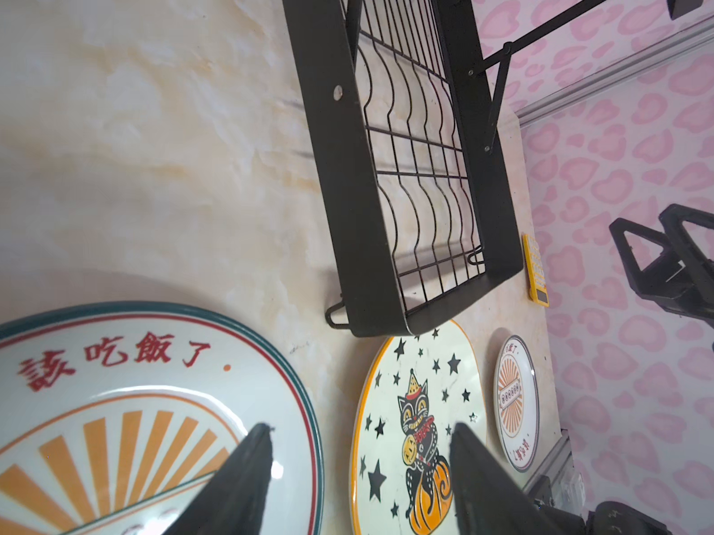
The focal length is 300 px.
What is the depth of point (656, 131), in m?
0.627
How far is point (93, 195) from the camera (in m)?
0.146
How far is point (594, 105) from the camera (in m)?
0.704
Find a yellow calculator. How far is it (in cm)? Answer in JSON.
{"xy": [538, 295], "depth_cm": 61.3}
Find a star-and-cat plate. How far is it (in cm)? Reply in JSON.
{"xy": [401, 495], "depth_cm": 25.8}
